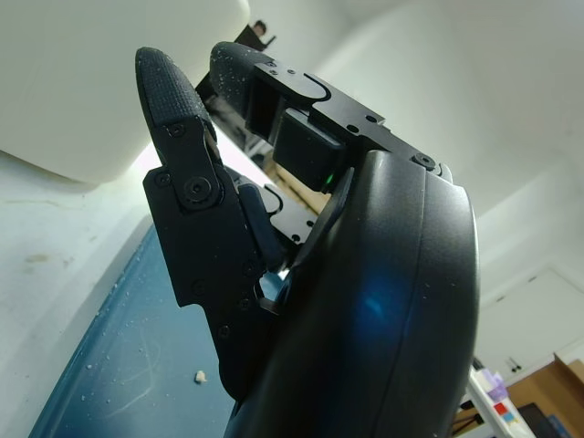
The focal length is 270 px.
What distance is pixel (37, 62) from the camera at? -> Pixel (37, 62) is at a depth of 140 mm.
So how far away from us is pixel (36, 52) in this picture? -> The image puts pixel (36, 52) at a depth of 137 mm.
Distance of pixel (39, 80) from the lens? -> Pixel (39, 80) sits 145 mm from the camera.
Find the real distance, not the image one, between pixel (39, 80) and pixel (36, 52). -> The Euclidean distance from pixel (39, 80) to pixel (36, 52) measures 15 mm.
